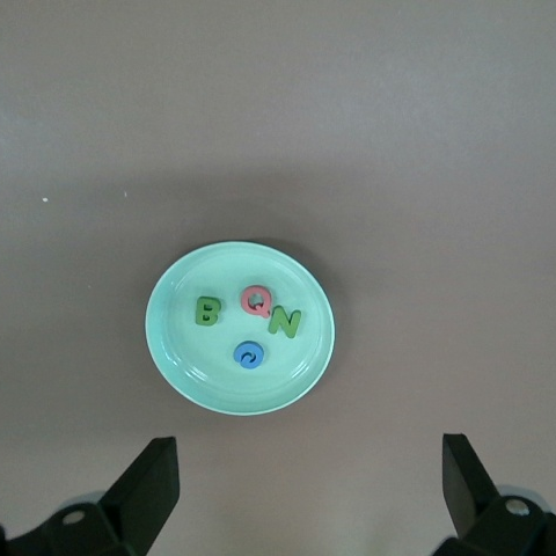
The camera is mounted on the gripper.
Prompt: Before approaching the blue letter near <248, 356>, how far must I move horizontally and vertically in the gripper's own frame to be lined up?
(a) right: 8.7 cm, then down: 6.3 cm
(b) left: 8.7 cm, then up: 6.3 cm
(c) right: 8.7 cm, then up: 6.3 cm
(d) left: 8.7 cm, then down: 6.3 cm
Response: d

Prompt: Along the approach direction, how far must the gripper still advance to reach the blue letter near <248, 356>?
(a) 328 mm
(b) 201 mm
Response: a

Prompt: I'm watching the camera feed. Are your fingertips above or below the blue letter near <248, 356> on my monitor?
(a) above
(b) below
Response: b

